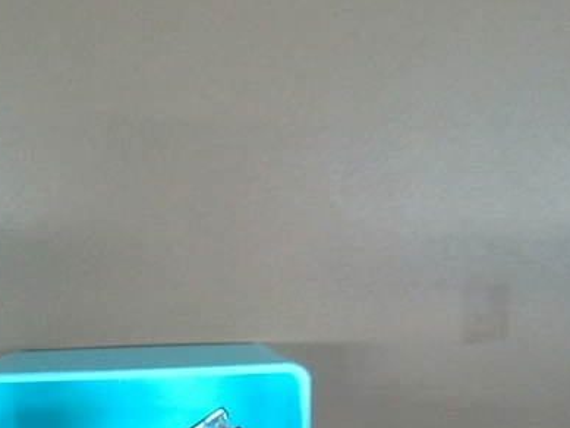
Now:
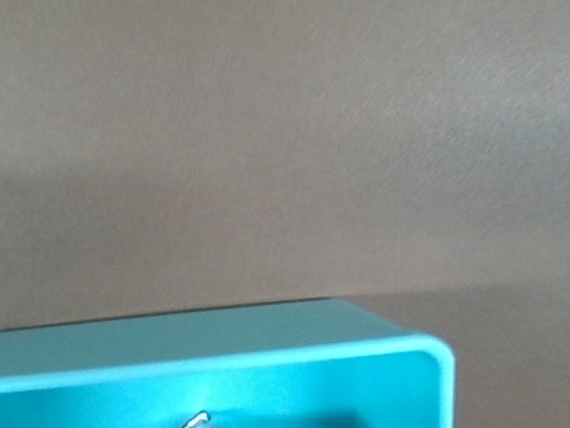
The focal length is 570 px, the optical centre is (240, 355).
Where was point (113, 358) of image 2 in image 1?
[107, 367]
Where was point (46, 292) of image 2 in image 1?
[60, 326]
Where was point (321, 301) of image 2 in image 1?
[247, 345]
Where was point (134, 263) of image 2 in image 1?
[122, 311]
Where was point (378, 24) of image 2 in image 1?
[290, 173]
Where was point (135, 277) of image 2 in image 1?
[122, 320]
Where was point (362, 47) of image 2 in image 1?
[279, 186]
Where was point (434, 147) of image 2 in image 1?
[324, 250]
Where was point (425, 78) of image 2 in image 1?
[319, 207]
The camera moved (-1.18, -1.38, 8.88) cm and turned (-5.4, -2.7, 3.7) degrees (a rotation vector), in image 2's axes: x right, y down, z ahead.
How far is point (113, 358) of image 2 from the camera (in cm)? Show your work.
Same point in image 1: (107, 367)
Lens distortion: small
Without the rotation = (107, 367) rotated by (5.4, 2.7, -3.7) degrees = (134, 321)
Parallax in y = 321 - 358 = -37 px
Pixels from centre = 321 - 355 = -34 px
Depth = (focal length * move down - pixels from centre * move ahead) / parallax = (570 * (-1.38) - (-34) * 8.88) / (-37) = (-786.6 - (-301.92)) / (-37) = -484.68 / (-37) = 13.1 cm
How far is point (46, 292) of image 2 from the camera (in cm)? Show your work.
Same point in image 1: (60, 326)
Lens distortion: small
Without the rotation = (60, 326) rotated by (5.4, 2.7, -3.7) degrees = (85, 283)
Parallax in x = 85 - 46 = 39 px
Pixels from centre = 85 - 240 = -155 px
Depth = (focal length * move right - pixels from centre * move ahead) / parallax = (570 * (-1.18) - (-155) * 8.88) / 39 = (-672.6 - (-1376.4)) / 39 = 703.8 / 39 = 18.0 cm
